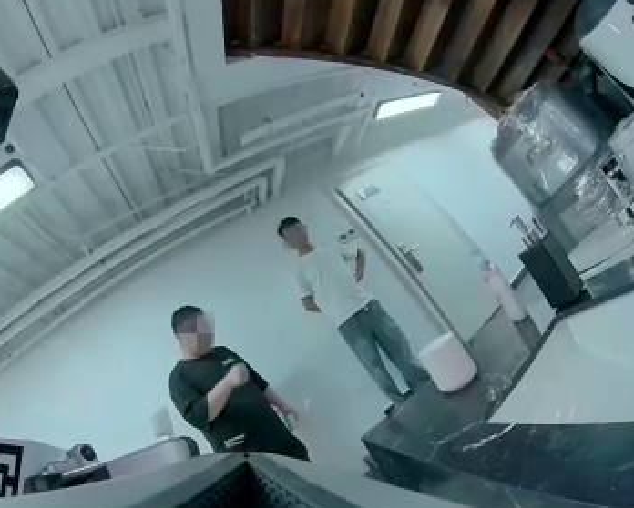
Q: Measure the surface at (303, 121) to the surface at (447, 210), straight line. [meters] No need to be exact. Just the number.
A: 1.9
Q: Distance of the surface at (110, 137) from the lens in meters? No need to be exact. Just the number.
A: 1.5
Q: How far does the surface at (447, 210) lie from the point of view of this shot in meters? No need to be exact. Just the number.
A: 3.2
Q: distance the surface at (132, 397) and the surface at (150, 139)
[meters] No need to be exact. Just the number.
A: 2.0
Q: Can you tell me whether the surface at (112, 272) or the surface at (230, 152) is closer to the camera?
A: surface at (112, 272)
Q: I'd like the distance from the camera to the surface at (303, 121). [meters] No need to be exact. Just the number.
A: 2.4
